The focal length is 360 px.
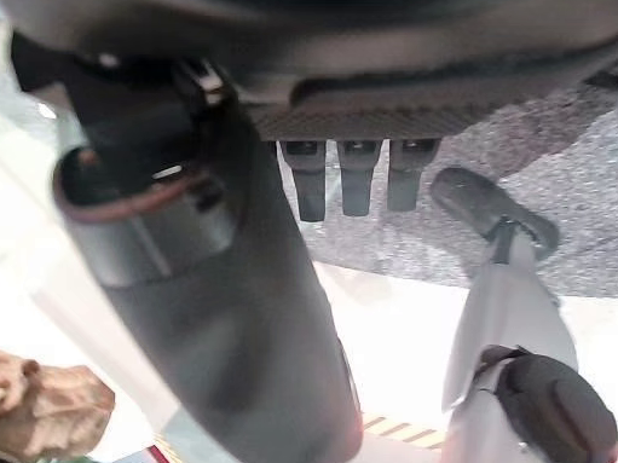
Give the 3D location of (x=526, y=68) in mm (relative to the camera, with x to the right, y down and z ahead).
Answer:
(33, -25, 54)

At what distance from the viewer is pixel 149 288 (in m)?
0.070

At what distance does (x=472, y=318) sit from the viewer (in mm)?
356

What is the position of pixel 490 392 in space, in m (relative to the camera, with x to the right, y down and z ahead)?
(0.139, 0.123, 0.271)

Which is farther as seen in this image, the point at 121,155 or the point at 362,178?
the point at 362,178

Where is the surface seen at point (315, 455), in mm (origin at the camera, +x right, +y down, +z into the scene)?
(2, 66, 106)

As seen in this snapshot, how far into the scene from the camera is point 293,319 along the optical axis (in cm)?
9.0

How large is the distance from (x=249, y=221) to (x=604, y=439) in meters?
0.312

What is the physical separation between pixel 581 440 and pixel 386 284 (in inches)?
19.45

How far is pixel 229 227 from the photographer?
72mm

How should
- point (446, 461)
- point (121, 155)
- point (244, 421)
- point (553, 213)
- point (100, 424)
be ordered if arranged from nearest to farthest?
point (121, 155) < point (244, 421) < point (446, 461) < point (100, 424) < point (553, 213)

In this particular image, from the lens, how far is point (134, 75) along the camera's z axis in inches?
2.31

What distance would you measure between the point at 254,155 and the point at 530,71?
49 millimetres

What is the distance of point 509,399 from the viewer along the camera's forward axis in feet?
0.848

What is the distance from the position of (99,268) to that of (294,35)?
0.053 meters

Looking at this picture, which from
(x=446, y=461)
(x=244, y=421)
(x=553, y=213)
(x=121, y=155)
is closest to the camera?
(x=121, y=155)

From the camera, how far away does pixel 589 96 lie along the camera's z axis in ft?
1.464

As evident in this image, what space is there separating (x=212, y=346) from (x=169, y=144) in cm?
4.3

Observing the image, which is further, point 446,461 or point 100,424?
point 100,424

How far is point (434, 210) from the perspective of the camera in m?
0.620

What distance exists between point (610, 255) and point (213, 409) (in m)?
0.640

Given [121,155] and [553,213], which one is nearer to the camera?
[121,155]

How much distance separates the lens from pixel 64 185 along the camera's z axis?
65mm
